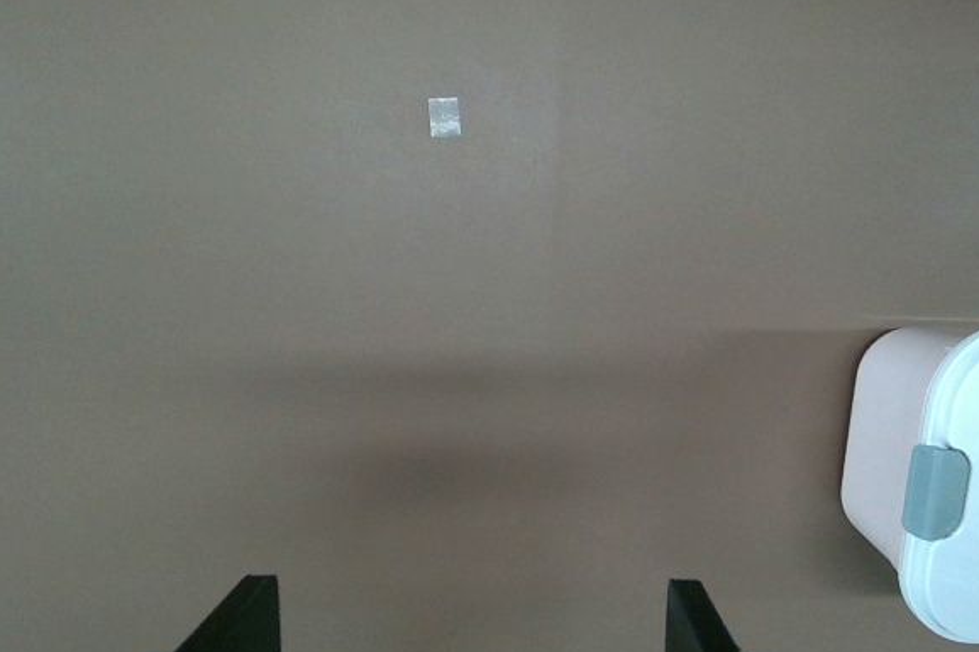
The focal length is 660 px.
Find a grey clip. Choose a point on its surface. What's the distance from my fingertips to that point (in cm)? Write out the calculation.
Where the fingertips would meet: pixel (475, 592), depth ≈ 16.4 cm
Grey clip: pixel (939, 480), depth ≈ 43.8 cm
Ahead = object depth − fingertip depth = 43.8 − 16.4 = 27.4 cm
Right of the fingertips ≈ 29.5 cm
Down from the fingertips ≈ 2.9 cm
Distance = √(ahead² + right² + down²) = √(27.4² + 29.5² + 2.9²) = 40.4 cm
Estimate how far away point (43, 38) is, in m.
0.49
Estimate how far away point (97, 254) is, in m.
0.52
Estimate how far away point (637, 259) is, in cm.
55.0
